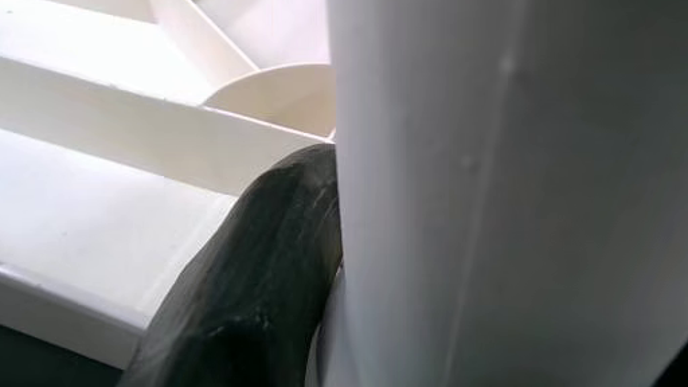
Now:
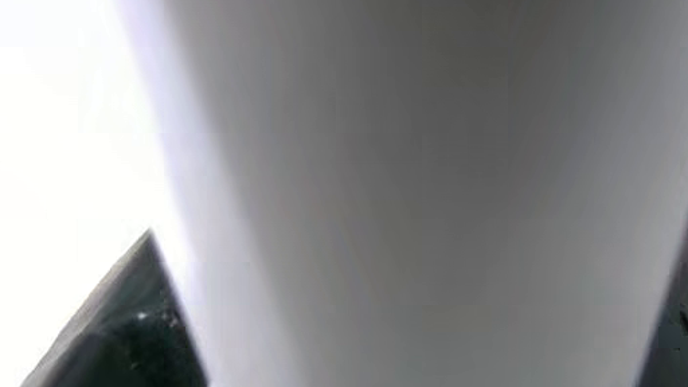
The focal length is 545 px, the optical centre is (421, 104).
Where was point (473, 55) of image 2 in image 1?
out of view
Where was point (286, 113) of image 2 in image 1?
out of view
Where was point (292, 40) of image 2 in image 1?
out of view
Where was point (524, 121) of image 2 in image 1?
out of view
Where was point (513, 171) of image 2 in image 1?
out of view
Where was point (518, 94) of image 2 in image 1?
out of view
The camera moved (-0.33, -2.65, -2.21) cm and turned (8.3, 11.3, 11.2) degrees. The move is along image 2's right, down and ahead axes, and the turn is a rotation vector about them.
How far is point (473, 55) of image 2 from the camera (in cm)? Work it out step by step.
In image 1: out of view, so can't triangulate
Estimated depth ≈ 4.4 cm
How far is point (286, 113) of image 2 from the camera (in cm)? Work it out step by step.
In image 1: out of view, so can't triangulate
Estimated depth ≈ 4.9 cm
